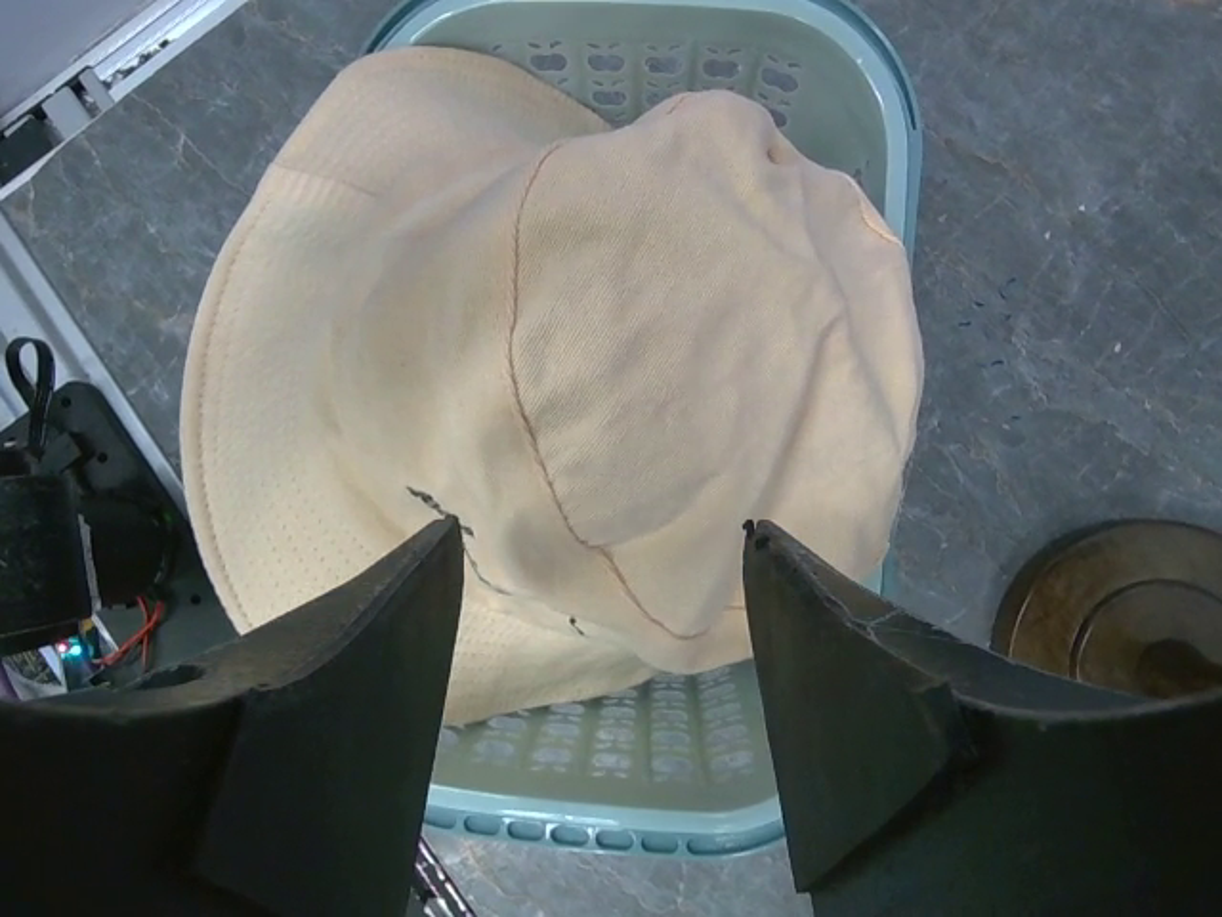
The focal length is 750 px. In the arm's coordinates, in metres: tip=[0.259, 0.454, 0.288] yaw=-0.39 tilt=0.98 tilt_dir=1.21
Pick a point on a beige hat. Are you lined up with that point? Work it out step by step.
Beige hat: pixel (596, 342)
Going straight down, the gripper lands at: (607, 542)
Offset right in the image ≈ -0.001 m
Offset up in the image ≈ 0.043 m
Image right, in the arm's axes = (cos(yaw), sin(yaw)) = (cos(-0.39), sin(-0.39)) = (0.925, -0.380)
Image up, in the arm's axes = (-sin(yaw), cos(yaw)) = (0.380, 0.925)
Move = offset right × image right + offset up × image up = -0.001 × (0.925, -0.380) + 0.043 × (0.380, 0.925) = (0.015, 0.040) m
Target = tip + move = (0.259, 0.454) + (0.015, 0.040) = (0.274, 0.494) m
Length of the move = √(0.015² + 0.040²) = 0.043 m
Lined up (within 0.02 m)? 0.043 ≥ 0.02, so no
